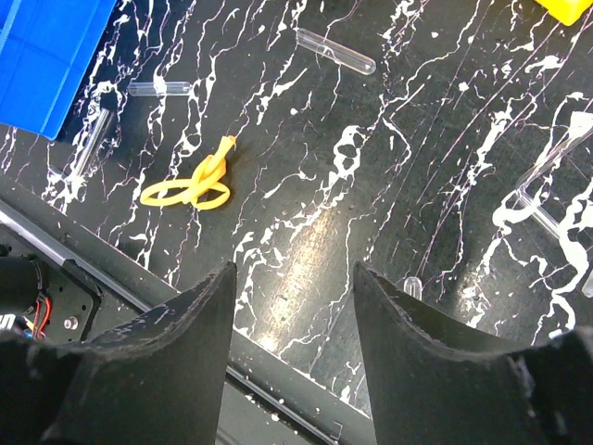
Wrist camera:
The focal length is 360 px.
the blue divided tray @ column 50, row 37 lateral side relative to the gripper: left
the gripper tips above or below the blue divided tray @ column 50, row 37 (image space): below
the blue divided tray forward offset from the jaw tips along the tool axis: 30.3 cm
